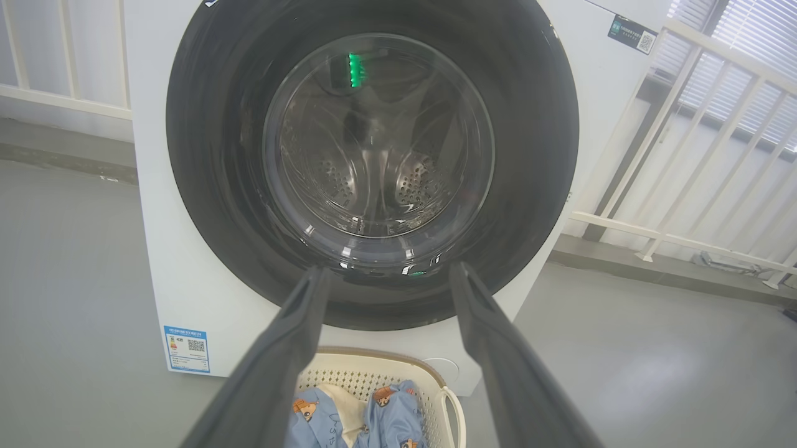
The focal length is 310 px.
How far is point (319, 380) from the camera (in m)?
0.54
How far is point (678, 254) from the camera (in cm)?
163.1
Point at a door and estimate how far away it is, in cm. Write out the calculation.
Pixel: (528, 156)
Endpoints: (172, 165), (575, 165)
Size in the image = 575 - 172 = 403 px
True size ≈ 47.4 cm
Distance = focal length × true size / size in the image = 310 × 47.4 / 403 = 36.5 cm
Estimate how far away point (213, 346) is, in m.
0.52
